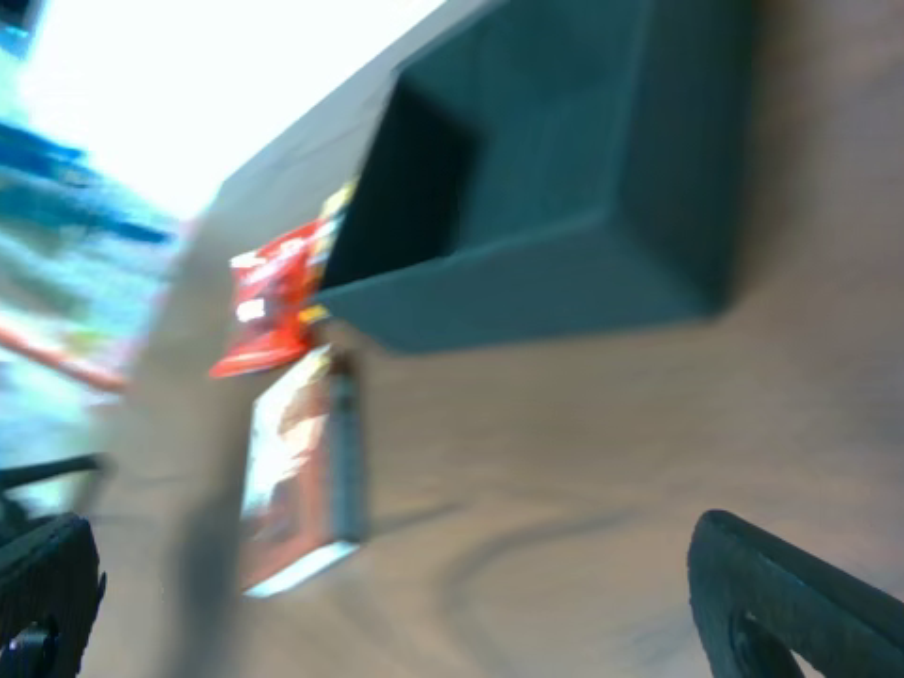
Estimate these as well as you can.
The red packet: nearer than 90 centimeters to the end effector's fingertips? Reply YES or NO. YES
